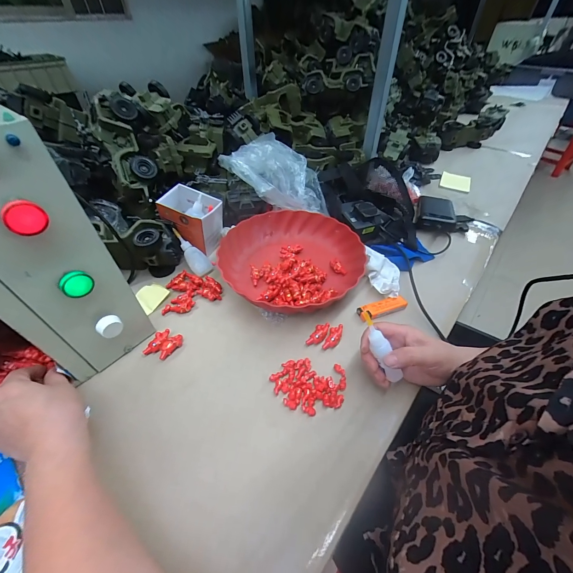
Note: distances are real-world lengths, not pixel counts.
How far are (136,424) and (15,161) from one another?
0.277m

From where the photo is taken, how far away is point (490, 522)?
163 millimetres

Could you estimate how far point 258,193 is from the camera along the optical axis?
0.549 meters

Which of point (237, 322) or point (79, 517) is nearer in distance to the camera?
point (79, 517)

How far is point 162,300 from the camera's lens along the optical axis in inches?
17.56

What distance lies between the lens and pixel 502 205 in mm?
718

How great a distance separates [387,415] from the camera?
0.329 m

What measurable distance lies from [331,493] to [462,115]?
5.639 ft

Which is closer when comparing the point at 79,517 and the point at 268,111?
the point at 79,517

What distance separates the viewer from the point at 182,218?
461 millimetres

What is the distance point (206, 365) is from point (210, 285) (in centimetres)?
14.7

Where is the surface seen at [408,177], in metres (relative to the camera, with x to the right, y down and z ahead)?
(0.339, -0.302, 0.747)

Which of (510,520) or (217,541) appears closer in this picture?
(510,520)

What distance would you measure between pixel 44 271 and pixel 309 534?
0.356 meters

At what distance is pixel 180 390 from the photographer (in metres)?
0.339

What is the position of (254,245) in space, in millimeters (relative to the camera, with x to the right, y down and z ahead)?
(-63, -79, 523)

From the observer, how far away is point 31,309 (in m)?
0.265

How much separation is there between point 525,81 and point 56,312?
9.005 feet

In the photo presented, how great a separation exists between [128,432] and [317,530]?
223 mm

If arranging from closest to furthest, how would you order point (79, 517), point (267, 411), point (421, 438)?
point (79, 517)
point (421, 438)
point (267, 411)

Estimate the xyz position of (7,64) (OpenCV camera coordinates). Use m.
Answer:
(-1.804, -1.433, 1.739)

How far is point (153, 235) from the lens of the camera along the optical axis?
17.73 inches

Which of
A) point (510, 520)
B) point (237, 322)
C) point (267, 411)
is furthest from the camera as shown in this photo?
point (237, 322)
